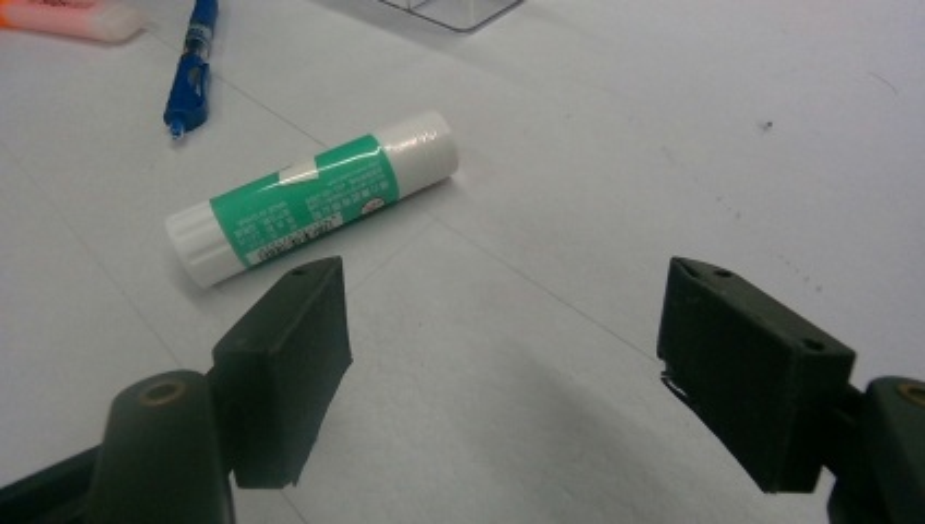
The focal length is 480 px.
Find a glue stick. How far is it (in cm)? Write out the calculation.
Pixel: (271, 215)
Endpoints: (180, 255), (450, 139)
Size in the image = √((450 − 180)² + (255 − 139)²) = 294 px
True size ≈ 9.5 cm
Depth = focal length × true size / size in the image = 480 × 9.5 / 294 = 15.5 cm
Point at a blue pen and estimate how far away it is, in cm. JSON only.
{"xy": [188, 103], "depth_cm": 21.0}
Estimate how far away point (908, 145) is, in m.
0.189
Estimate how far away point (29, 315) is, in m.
0.155
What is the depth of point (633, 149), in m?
0.193
